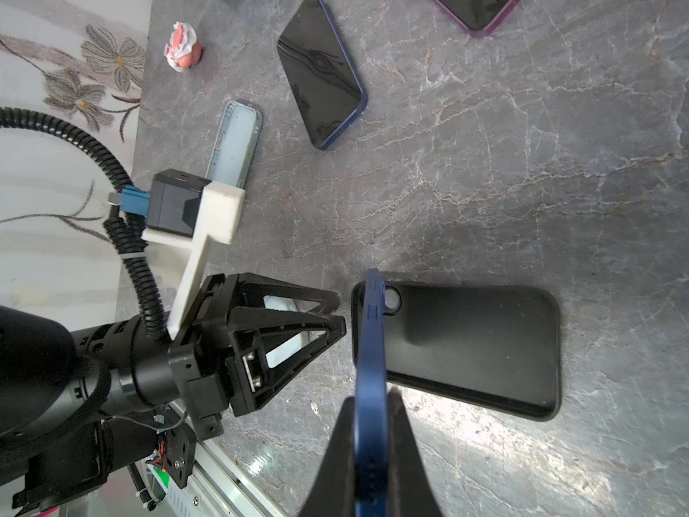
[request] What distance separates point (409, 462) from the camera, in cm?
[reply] 6.8 cm or so.
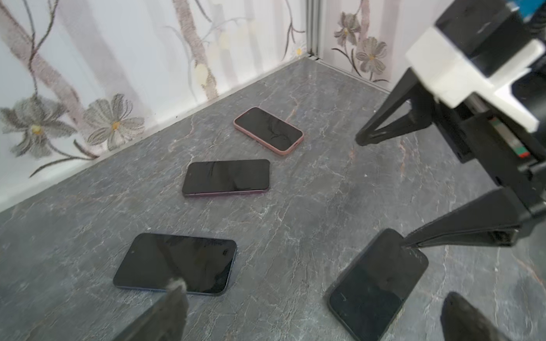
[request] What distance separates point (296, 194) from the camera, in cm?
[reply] 45.4 cm or so.
